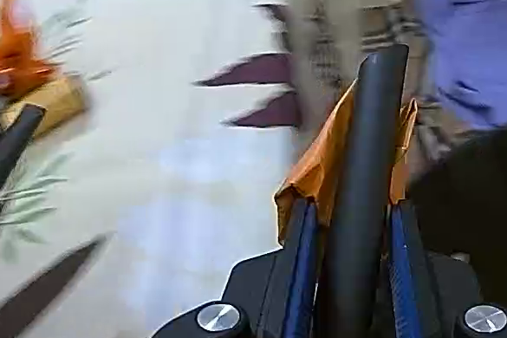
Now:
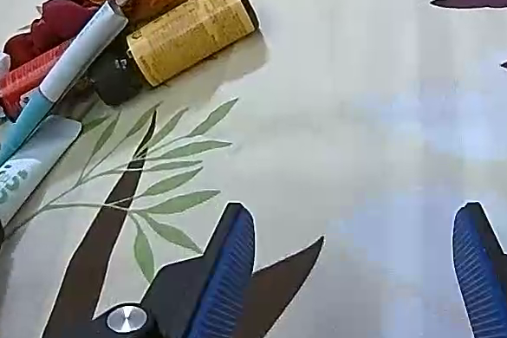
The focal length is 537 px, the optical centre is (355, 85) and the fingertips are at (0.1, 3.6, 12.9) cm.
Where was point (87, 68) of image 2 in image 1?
out of view
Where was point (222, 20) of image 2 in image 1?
[67, 99]
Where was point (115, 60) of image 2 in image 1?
out of view
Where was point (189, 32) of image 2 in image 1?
[44, 108]
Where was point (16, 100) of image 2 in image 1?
out of view
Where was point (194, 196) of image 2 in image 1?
[43, 211]
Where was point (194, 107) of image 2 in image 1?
[45, 158]
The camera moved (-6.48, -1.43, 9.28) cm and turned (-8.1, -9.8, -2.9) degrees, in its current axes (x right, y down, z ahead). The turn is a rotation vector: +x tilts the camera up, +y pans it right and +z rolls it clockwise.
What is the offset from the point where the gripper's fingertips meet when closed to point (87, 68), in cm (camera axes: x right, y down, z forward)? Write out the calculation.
Match in image 1: out of view, so can't triangulate
Depth by eye ≈ 19.5 cm
Right of the camera ≈ -10.7 cm
Down from the camera ≈ -0.7 cm
From the fingertips = (right, down, depth) - fingertips = (-10.7, -0.7, 19.5) - (0.1, 3.6, 12.9) = (-10.8, -4.3, 6.6) cm
Would the fingertips close on that exact spot? no
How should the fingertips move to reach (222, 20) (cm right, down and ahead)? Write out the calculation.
Match in image 1: (67, 99)
Lens distortion: too large to triangulate
Depth by eye ≈ 20.2 cm
Right of the camera = (x - centre x) · depth / focal length = (222 - 355) · 20.2 / 537 = -5.0 cm
Down from the camera = (y - centre y) · depth / focal length = (20 - 85) · 20.2 / 537 = -2.4 cm
From the fingertips = (right, down, depth) - fingertips = (-5.0, -2.4, 20.2) - (0.1, 3.6, 12.9) = (-5.1, -6.0, 7.3) cm
Would the fingertips close on that exact spot? no
